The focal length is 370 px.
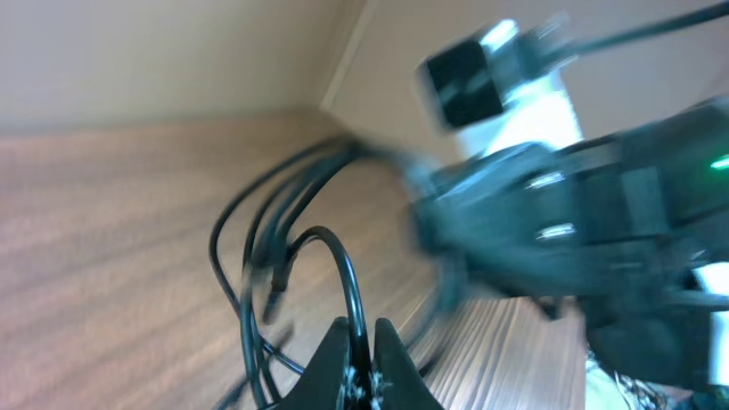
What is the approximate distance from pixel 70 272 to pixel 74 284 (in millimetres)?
14

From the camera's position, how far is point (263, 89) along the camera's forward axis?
789 mm

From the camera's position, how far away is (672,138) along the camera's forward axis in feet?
0.512

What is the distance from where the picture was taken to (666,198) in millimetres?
152

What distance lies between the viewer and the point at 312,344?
0.428 meters

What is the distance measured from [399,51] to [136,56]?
54.3 centimetres

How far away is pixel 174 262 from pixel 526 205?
16.01 inches

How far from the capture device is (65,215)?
0.409m

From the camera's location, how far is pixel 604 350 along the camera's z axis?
220 mm

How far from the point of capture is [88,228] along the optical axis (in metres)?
0.411

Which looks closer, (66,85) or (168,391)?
(168,391)

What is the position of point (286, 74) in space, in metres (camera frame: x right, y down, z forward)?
(-0.174, -0.292, 0.816)

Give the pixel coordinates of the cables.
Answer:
[268,246]

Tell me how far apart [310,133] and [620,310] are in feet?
2.366

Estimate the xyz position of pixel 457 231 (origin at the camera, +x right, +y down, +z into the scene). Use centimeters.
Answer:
(2.9, 0.8, 11.8)

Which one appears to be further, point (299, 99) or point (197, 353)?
point (299, 99)

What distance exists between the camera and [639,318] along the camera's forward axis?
0.207 meters

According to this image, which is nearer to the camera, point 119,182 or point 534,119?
point 534,119
